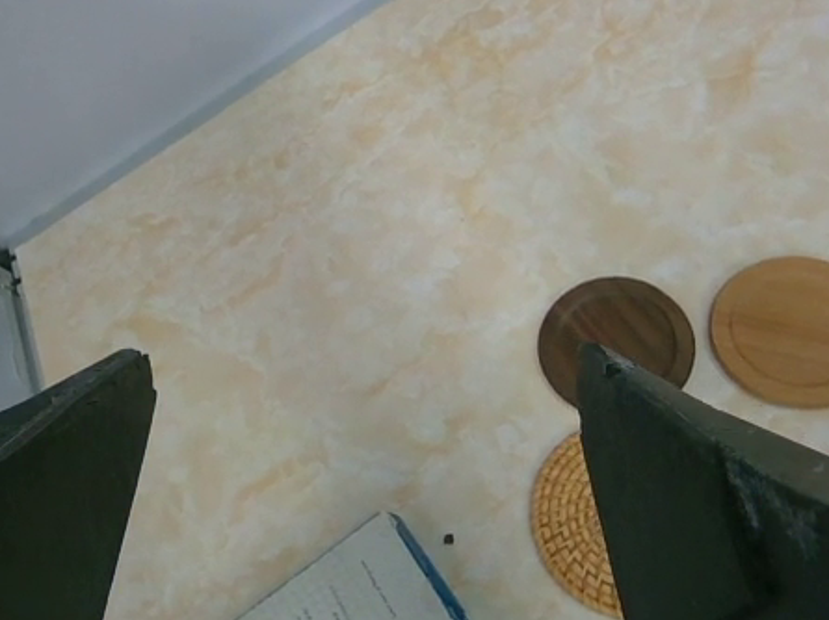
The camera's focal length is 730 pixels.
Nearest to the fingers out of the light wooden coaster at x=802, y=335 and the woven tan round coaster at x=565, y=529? the woven tan round coaster
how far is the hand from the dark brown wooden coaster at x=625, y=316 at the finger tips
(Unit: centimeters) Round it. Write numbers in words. thirty-four centimetres
